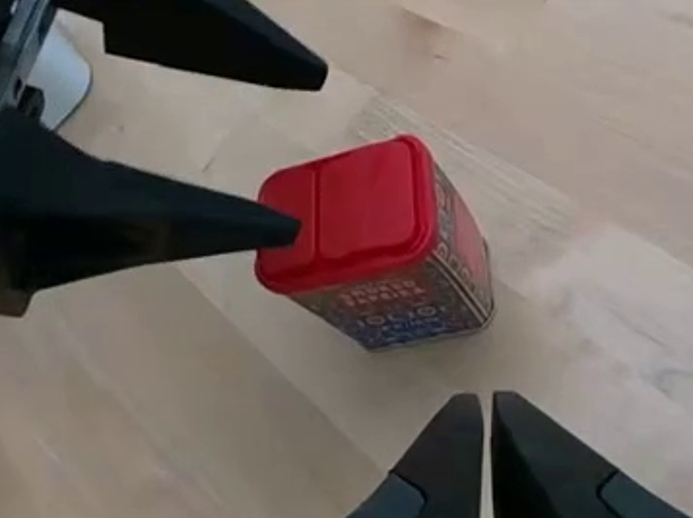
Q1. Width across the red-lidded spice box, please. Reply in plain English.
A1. Looks like 8.4 centimetres.

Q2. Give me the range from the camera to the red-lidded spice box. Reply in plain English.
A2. Around 19.9 centimetres.

